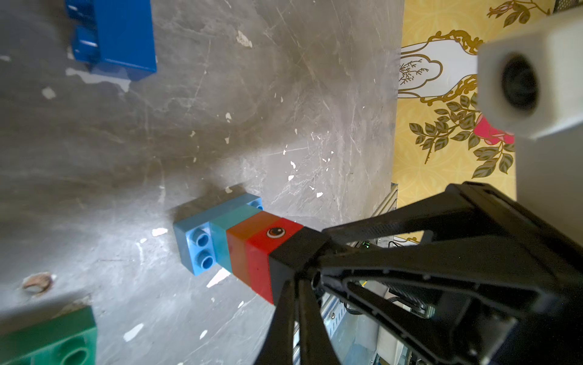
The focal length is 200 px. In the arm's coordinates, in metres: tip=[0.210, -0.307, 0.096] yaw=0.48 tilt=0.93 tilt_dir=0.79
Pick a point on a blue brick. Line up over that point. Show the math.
Blue brick: pixel (191, 250)
Where the gripper would land: (253, 267)
Gap right in the picture ≈ -0.012 m
Gap up in the picture ≈ -0.002 m
Picture right, in the arm's axes = (cos(yaw), sin(yaw)) = (cos(0.48), sin(0.48)) = (0.887, 0.462)
Picture up, in the arm's axes = (-sin(yaw), cos(yaw)) = (-0.462, 0.887)
Move = gap right * picture right + gap up * picture up = -0.012 * (0.887, 0.462) + (-0.002) * (-0.462, 0.887) = (-0.010, -0.007) m
Goal = tip + move = (0.210, -0.307) + (-0.010, -0.007) = (0.200, -0.314) m
Distance to move = sqrt((-0.010)^2 + (-0.007)^2) = 0.012 m
Already lined up (within 0.02 m)? 0.012 < 0.02, so yes
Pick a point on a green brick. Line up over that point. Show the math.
Green brick: pixel (59, 341)
Where the gripper would land: (253, 267)
Gap right in the picture ≈ -0.071 m
Gap up in the picture ≈ -0.016 m
Picture right, in the arm's axes = (cos(yaw), sin(yaw)) = (cos(0.48), sin(0.48)) = (0.887, 0.462)
Picture up, in the arm's axes = (-sin(yaw), cos(yaw)) = (-0.462, 0.887)
Move = gap right * picture right + gap up * picture up = -0.071 * (0.887, 0.462) + (-0.016) * (-0.462, 0.887) = (-0.056, -0.047) m
Goal = tip + move = (0.210, -0.307) + (-0.056, -0.047) = (0.154, -0.354) m
Distance to move = sqrt((-0.056)^2 + (-0.047)^2) = 0.073 m
Already lined up (within 0.02 m)? 0.073 >= 0.02, so no
